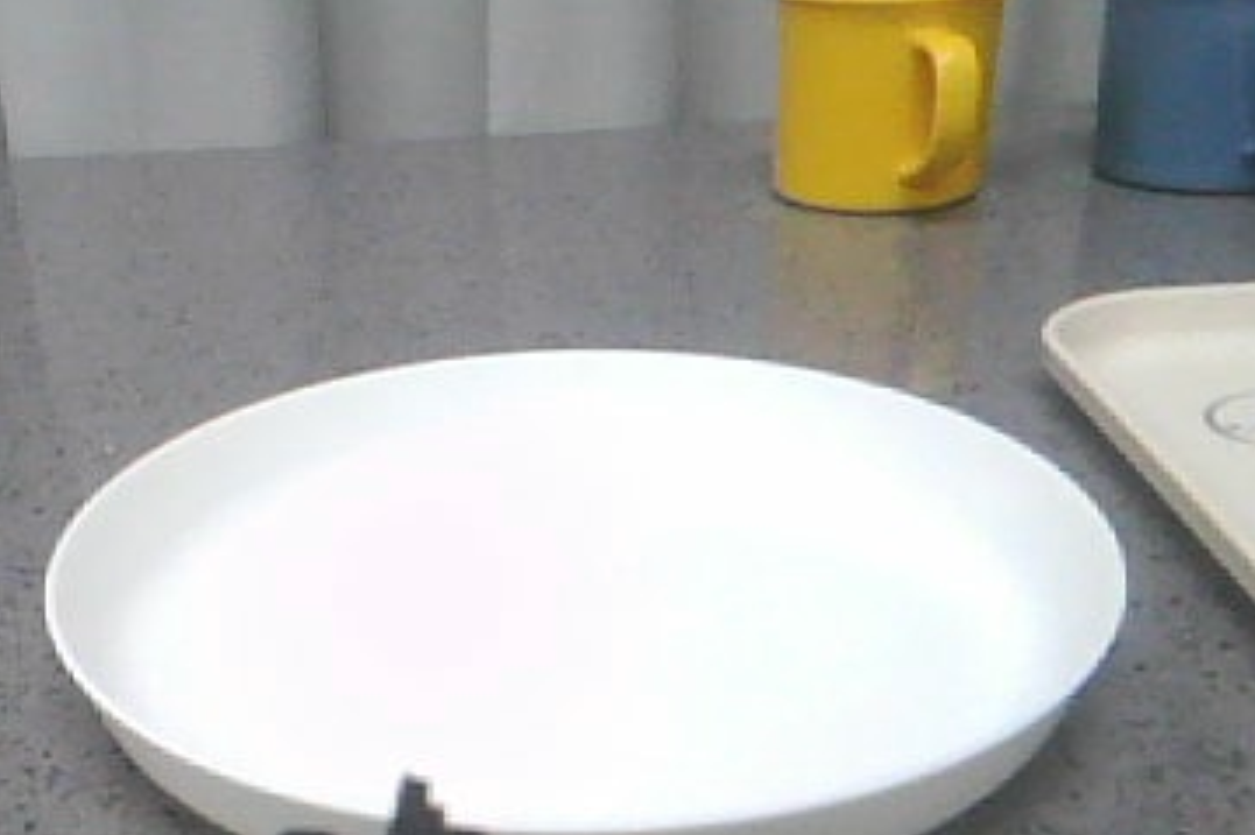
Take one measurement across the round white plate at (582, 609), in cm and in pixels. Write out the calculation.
True span: about 16.8 cm
Edge pixels: (47, 628), (1120, 628)
Span in pixels = 1120 - 47 = 1073 px
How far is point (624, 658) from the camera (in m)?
0.300
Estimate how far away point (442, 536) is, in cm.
35.0
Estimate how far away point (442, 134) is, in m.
0.702
